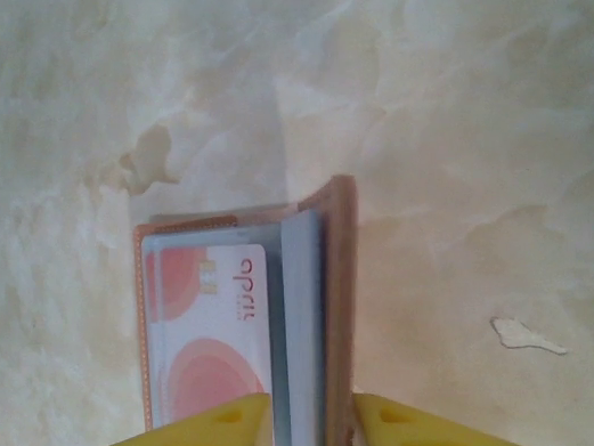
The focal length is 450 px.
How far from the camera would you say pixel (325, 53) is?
About 13.8 centimetres.

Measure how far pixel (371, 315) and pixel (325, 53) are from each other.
About 8.0 centimetres.

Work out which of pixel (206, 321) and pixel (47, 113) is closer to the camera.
Pixel (206, 321).

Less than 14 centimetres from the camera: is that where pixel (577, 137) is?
Yes.

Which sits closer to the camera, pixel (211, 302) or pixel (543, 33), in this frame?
Pixel (543, 33).

